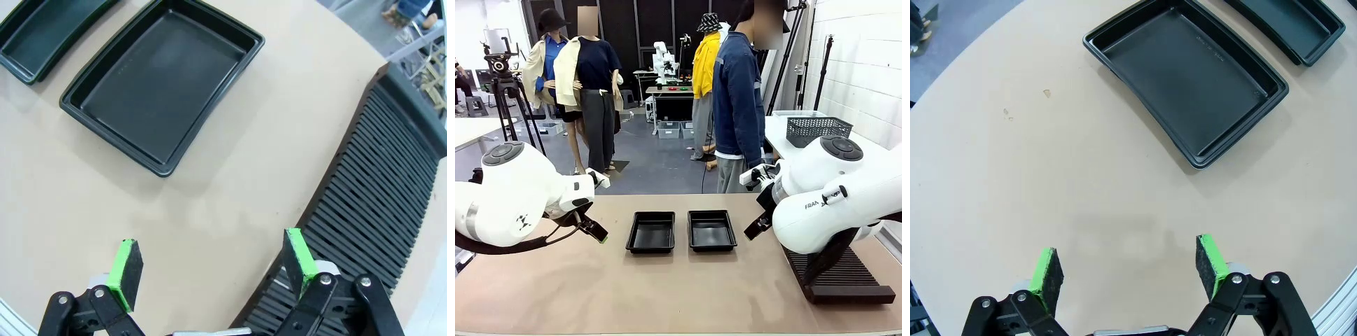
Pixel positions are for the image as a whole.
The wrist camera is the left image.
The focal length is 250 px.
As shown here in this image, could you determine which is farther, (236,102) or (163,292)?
(236,102)

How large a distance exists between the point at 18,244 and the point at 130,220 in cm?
14.0

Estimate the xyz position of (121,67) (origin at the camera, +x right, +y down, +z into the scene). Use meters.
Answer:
(-0.112, -0.115, 0.245)

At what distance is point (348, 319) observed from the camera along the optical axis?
0.085m

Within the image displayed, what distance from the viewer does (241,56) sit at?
274mm

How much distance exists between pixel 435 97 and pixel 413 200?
5.260ft

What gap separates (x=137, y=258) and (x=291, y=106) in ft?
0.772

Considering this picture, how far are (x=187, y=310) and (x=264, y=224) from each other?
121 mm

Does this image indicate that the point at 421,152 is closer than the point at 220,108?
No

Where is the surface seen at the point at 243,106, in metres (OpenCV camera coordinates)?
(0.022, -0.072, 0.270)

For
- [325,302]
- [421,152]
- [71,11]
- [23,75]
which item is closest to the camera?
[325,302]

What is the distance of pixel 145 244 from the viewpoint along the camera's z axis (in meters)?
0.232

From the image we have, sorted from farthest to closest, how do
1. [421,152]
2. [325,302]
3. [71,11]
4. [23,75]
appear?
[421,152] > [71,11] > [23,75] > [325,302]

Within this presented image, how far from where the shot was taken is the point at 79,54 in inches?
9.45

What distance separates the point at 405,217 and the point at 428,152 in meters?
0.118

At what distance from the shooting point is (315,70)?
297mm

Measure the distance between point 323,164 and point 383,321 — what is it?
23.3 centimetres

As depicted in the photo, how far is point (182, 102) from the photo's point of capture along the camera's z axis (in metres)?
0.254

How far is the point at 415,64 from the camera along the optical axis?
1.269m

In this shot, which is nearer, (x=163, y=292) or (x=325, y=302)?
(x=325, y=302)

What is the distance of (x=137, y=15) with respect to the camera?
0.744 ft

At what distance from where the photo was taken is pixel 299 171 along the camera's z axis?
0.273 meters

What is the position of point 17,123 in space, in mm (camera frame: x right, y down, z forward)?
(-237, -57, 217)
